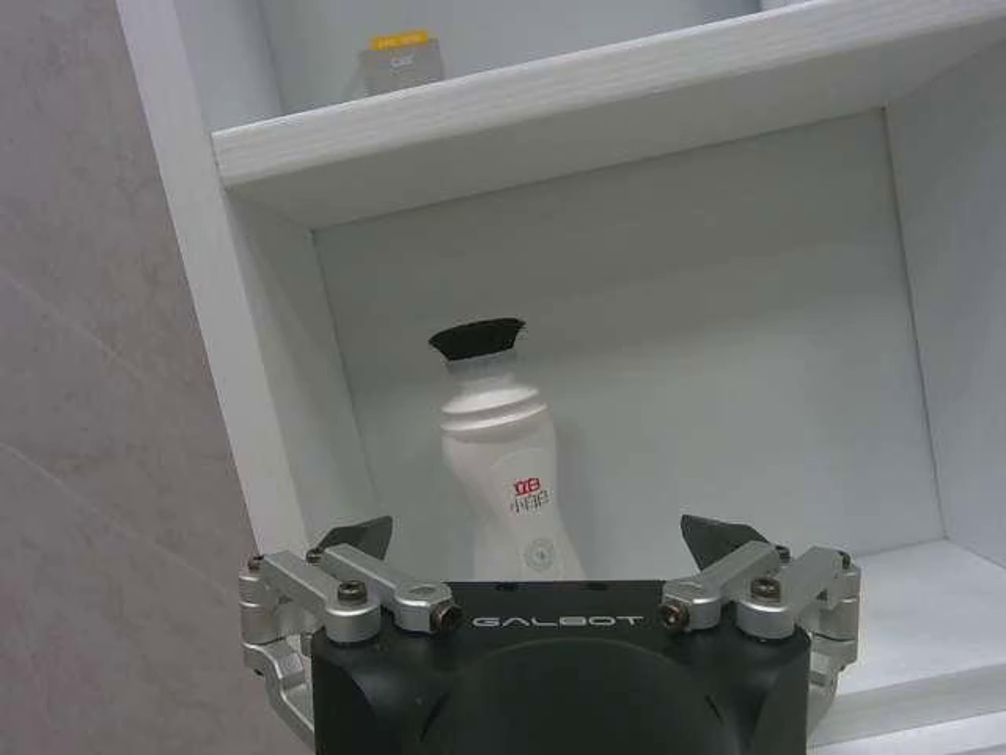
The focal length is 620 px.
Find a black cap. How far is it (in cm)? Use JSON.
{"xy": [488, 337], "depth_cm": 22.3}
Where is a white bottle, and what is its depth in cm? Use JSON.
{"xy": [497, 428], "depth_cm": 21.9}
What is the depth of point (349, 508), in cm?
25.0
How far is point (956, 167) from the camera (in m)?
0.244
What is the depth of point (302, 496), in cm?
20.2
